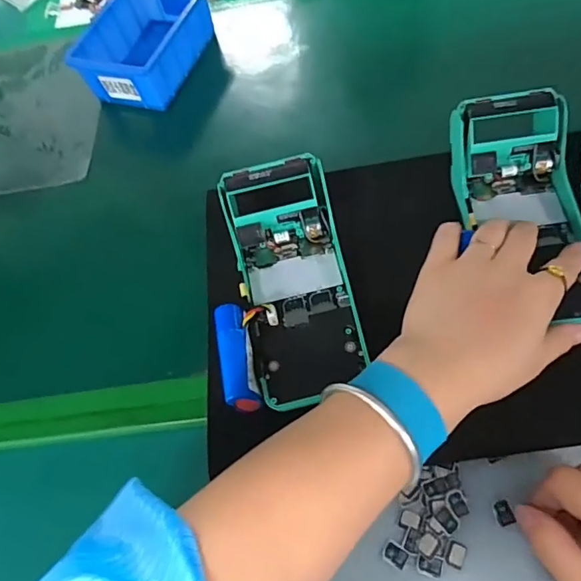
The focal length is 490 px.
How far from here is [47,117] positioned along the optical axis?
0.529 meters

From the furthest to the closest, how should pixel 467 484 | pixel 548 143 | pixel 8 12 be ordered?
pixel 8 12 > pixel 548 143 > pixel 467 484

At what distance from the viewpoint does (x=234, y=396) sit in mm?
310

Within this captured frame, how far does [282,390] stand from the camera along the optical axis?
1.065 feet

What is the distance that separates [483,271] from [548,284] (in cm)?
3.8

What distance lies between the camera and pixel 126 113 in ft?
1.759

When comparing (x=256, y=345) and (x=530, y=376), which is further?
(x=256, y=345)

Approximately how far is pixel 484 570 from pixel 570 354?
0.468ft

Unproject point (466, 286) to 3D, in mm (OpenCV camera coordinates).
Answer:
(104, -2, 287)

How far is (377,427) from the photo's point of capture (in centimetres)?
24.4

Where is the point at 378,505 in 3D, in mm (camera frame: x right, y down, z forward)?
(43, 106, 239)

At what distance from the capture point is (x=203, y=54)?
0.534m

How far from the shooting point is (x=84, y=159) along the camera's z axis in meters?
0.491

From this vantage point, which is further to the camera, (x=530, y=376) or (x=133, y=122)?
(x=133, y=122)

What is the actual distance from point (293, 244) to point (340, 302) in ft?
0.205

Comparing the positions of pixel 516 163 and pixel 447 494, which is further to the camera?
pixel 516 163

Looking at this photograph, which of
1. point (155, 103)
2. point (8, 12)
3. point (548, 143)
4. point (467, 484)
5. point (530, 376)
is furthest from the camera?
point (8, 12)

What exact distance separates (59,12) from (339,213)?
0.496 metres

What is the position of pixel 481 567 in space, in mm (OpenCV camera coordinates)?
(115, 167, 290)

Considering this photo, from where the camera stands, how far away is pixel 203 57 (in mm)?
534

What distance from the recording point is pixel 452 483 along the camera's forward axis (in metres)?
0.312

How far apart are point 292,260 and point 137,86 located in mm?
253
